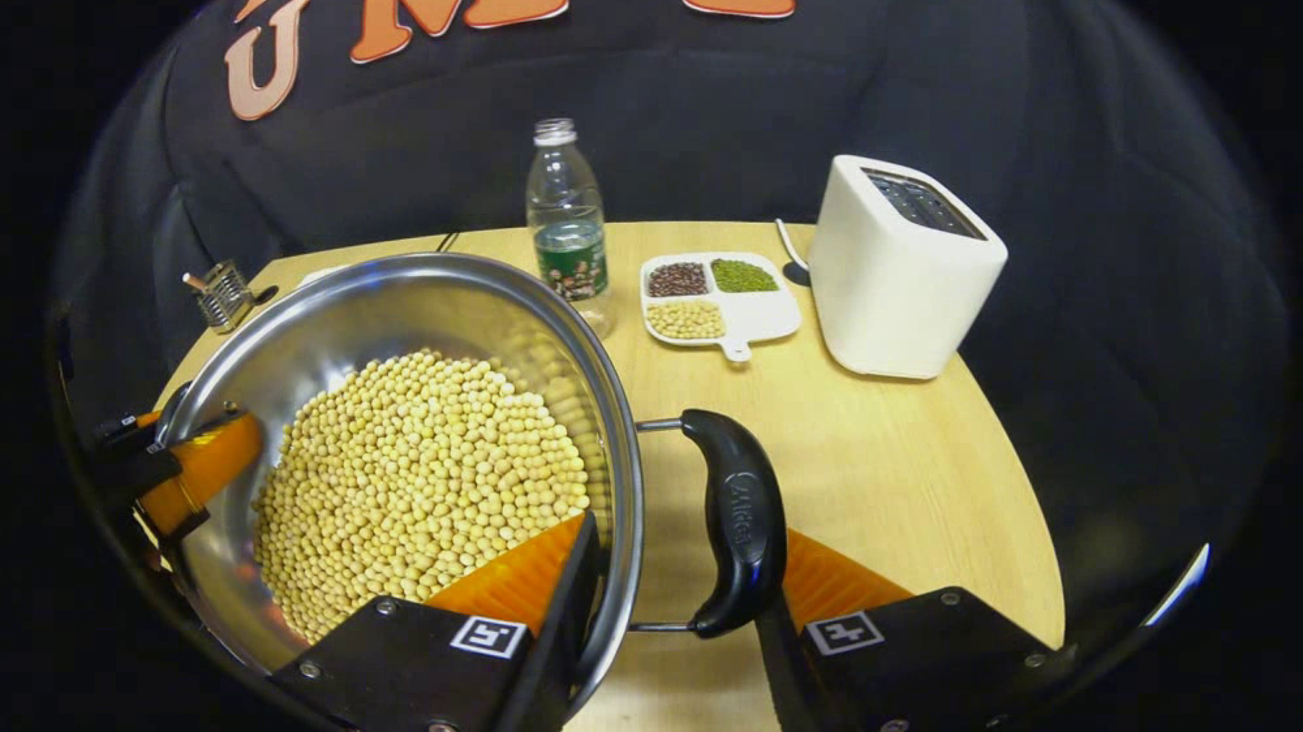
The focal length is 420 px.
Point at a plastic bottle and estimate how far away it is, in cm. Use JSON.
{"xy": [567, 224], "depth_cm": 28.8}
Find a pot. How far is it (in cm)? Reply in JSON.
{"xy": [411, 302], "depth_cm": 19.7}
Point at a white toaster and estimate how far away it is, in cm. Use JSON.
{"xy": [899, 263], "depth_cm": 25.6}
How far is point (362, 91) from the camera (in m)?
0.401
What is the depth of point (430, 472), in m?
0.164
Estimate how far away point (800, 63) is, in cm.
41.4
